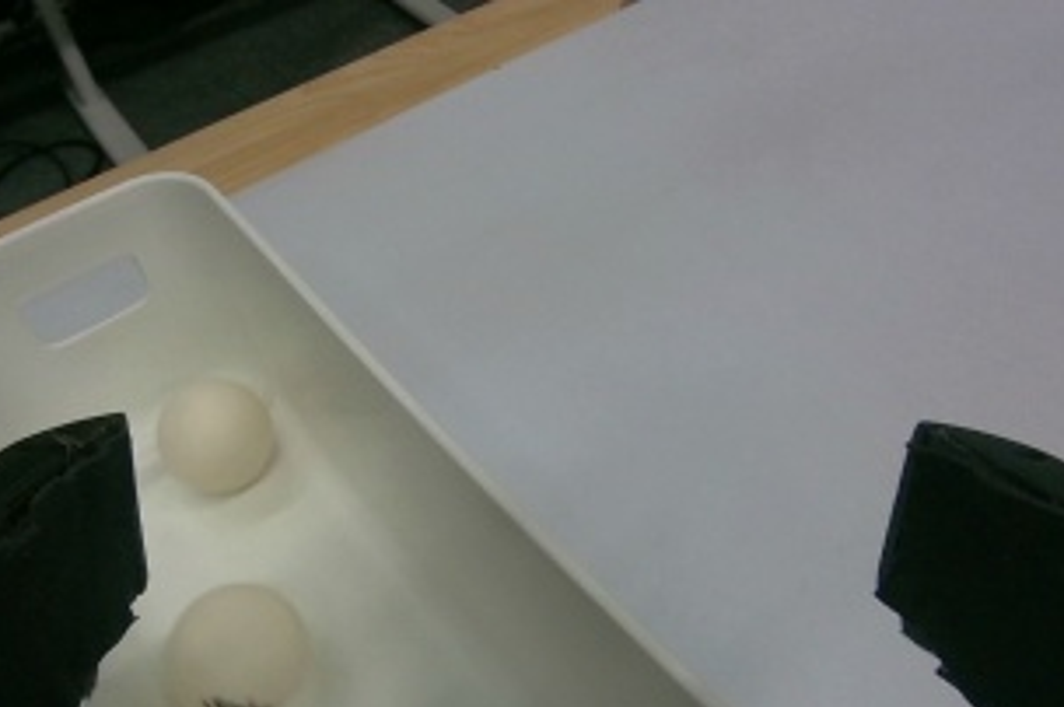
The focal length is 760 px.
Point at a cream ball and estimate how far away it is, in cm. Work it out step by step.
Pixel: (215, 428)
Opposite edges: (190, 385), (242, 488)
Span in pixels = √((242 − 190)² + (488 − 385)²) = 115 px
Physical span ≈ 4.0 cm
Distance from the camera = focal length × physical span / span in pixels = 760 × 4.0 / 115 = 26.4 cm
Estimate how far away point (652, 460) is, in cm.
27.8
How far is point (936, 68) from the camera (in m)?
0.412
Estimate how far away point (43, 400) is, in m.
0.263
